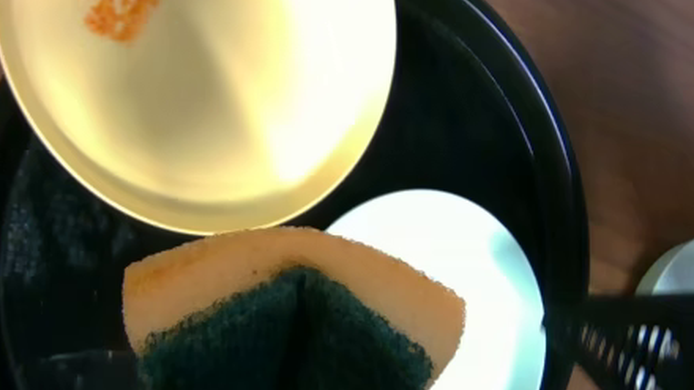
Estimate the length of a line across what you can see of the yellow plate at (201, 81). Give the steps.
Real size ~ 16.9 cm
Edges: (19, 103), (384, 103)
Apparent size = 384 - 19 = 365 px
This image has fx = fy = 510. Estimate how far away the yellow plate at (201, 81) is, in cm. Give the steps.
Depth = focal length * real size / apparent size = 510 * 16.9 / 365 = 23.6 cm
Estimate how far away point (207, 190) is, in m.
0.253
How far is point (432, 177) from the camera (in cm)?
31.6
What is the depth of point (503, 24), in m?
0.301
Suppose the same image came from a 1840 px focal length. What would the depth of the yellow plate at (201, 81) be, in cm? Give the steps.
Depth = focal length * real size / apparent size = 1840 * 16.9 / 365 = 85.2 cm
